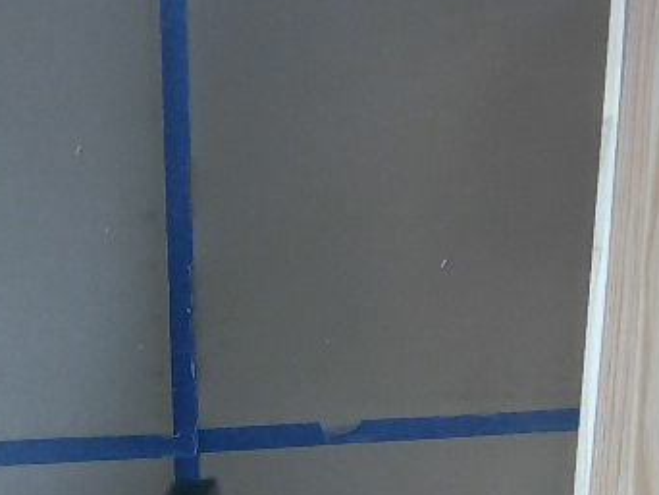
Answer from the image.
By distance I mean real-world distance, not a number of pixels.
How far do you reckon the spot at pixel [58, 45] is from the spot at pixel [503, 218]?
~18.4 cm.

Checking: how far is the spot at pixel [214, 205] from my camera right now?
~36.1 cm.

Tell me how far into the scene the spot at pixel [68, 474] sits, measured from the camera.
~36.3 cm.

